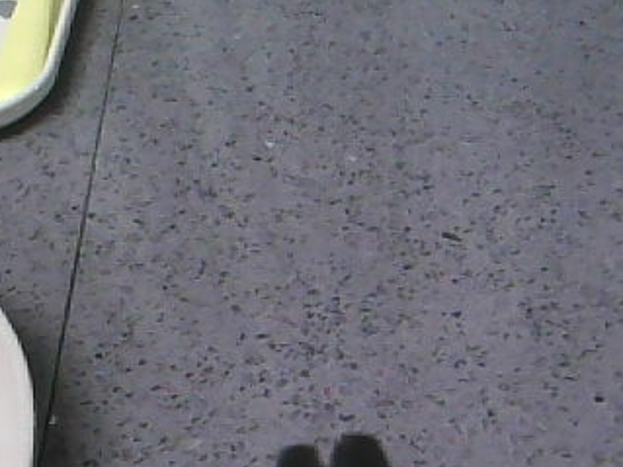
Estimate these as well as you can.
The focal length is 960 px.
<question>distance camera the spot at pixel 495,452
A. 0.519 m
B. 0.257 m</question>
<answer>B</answer>
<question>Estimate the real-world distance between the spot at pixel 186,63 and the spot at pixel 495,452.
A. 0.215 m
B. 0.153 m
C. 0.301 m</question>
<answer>A</answer>
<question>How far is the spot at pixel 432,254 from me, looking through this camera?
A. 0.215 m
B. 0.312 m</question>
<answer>B</answer>
